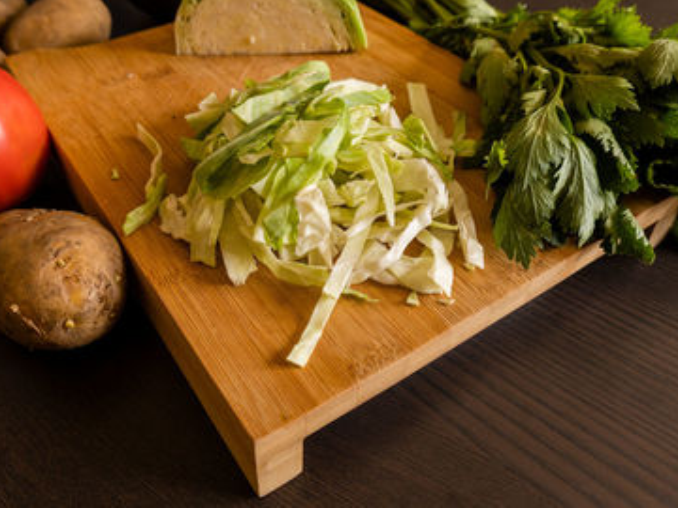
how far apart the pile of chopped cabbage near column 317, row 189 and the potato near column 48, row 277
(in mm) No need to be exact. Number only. 132
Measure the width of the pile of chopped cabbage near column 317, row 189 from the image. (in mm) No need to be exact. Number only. 162
